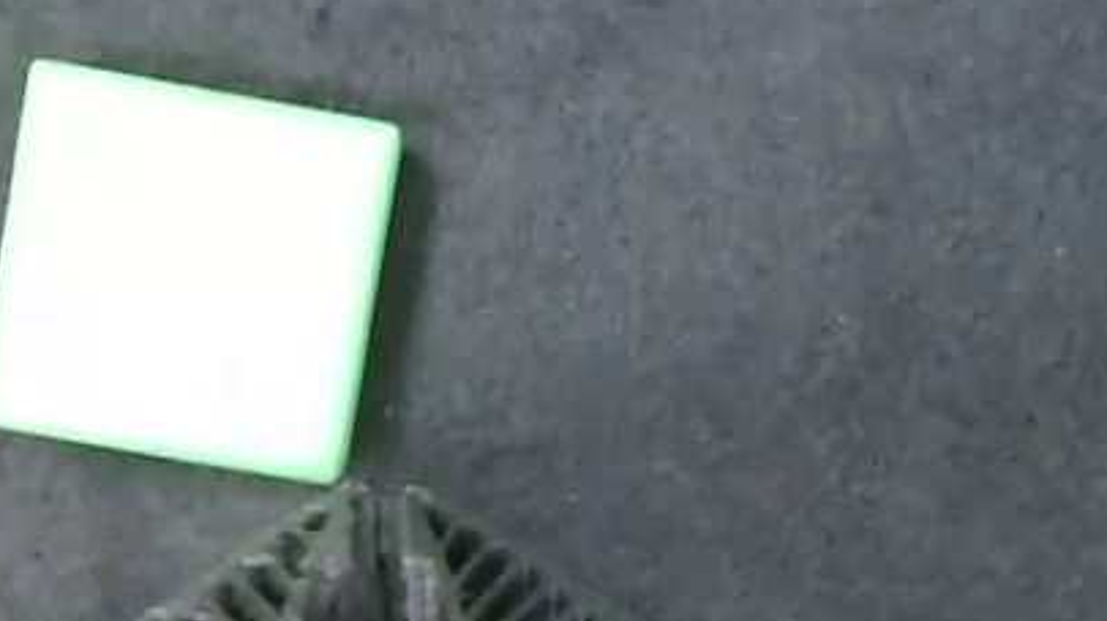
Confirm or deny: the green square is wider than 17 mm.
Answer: yes
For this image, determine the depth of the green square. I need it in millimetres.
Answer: 120
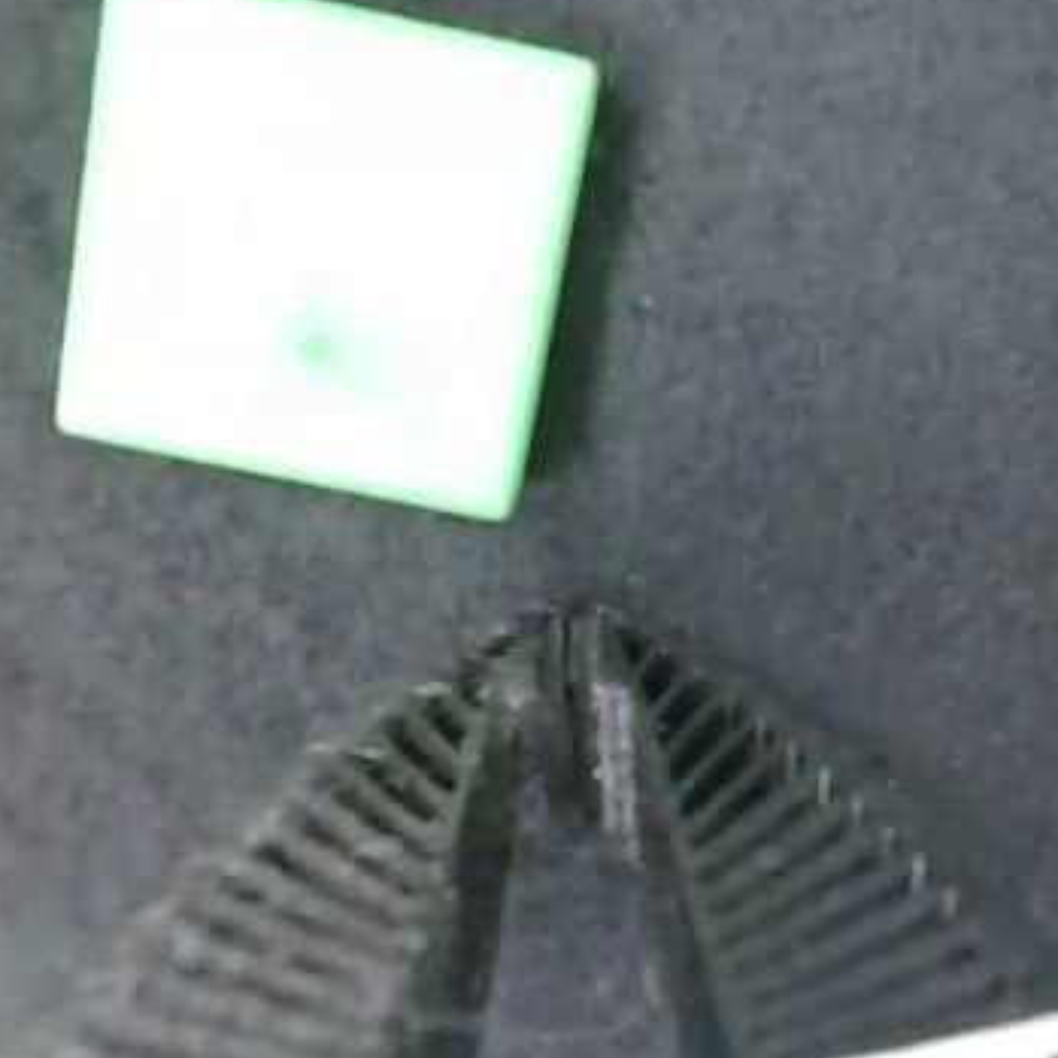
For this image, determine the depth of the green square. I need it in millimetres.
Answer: 103
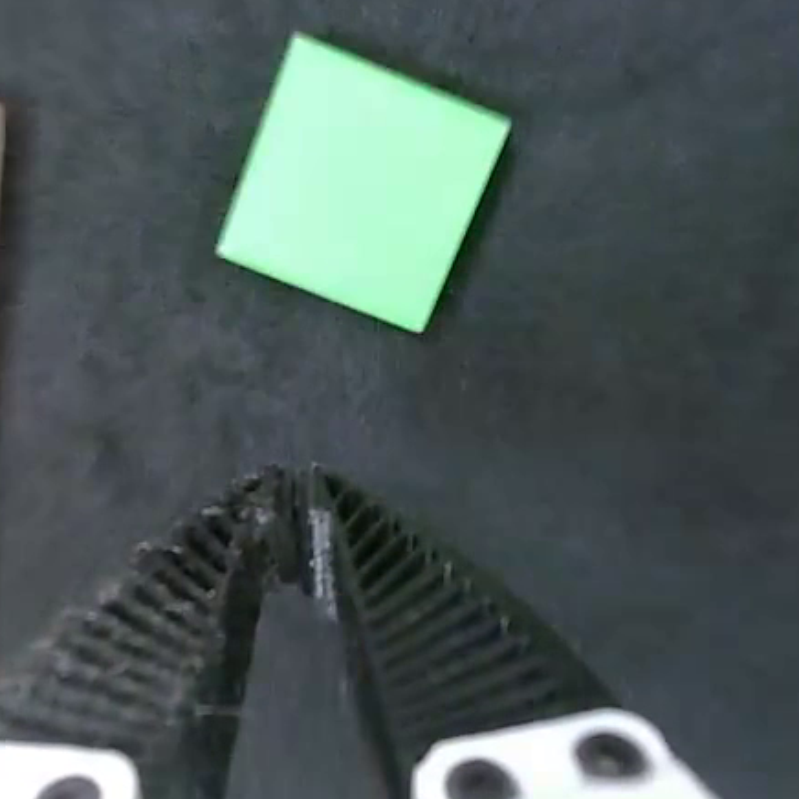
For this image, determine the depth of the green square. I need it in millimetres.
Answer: 132
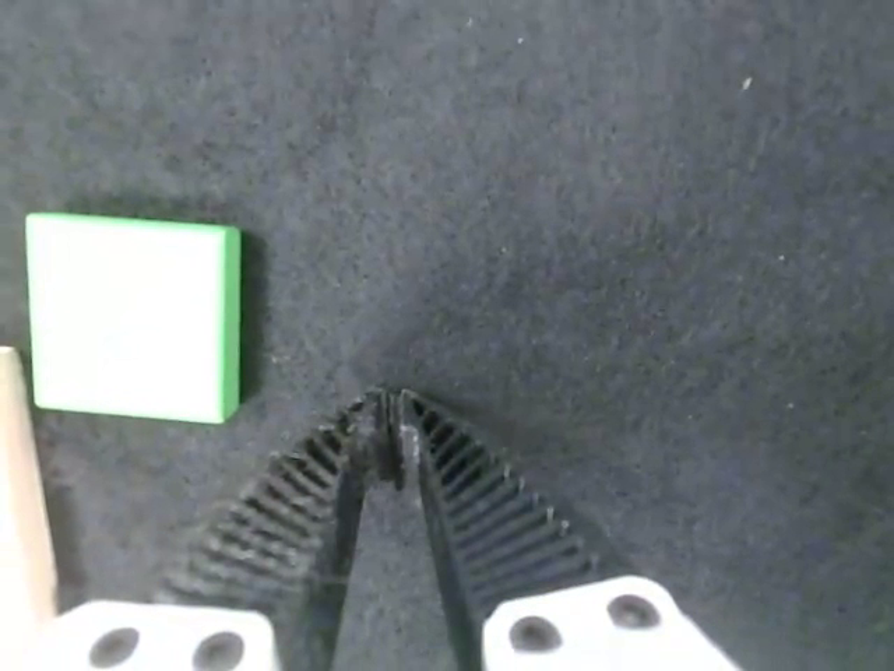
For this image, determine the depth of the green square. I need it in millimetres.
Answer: 114
